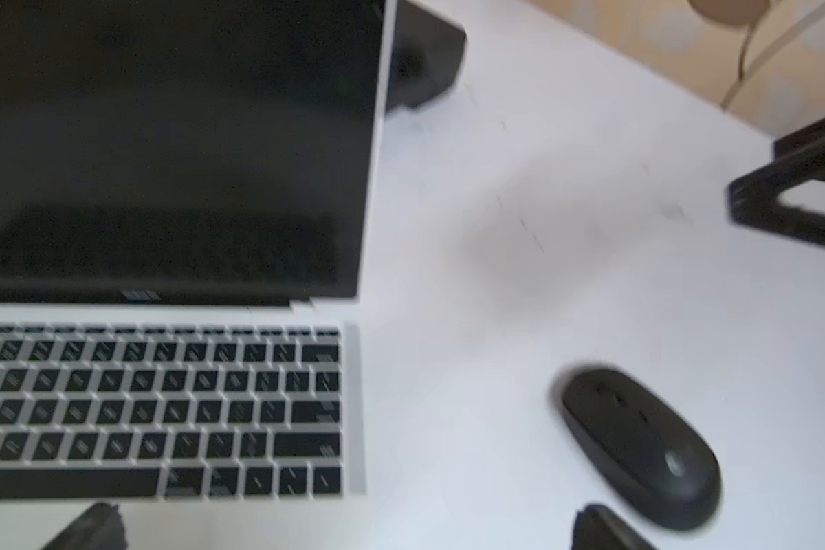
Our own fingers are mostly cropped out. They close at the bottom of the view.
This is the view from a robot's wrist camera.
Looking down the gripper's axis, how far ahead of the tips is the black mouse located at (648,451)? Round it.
Something like 12cm.

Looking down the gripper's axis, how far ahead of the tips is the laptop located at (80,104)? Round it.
Something like 17cm.

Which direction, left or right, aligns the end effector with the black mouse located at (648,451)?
I'm going with right.

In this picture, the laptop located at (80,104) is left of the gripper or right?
The answer is left.

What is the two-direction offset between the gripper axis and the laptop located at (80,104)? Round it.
Move 13cm to the left and 5cm up.

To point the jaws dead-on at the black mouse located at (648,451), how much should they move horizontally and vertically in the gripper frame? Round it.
It's 17cm to the right and 12cm down.

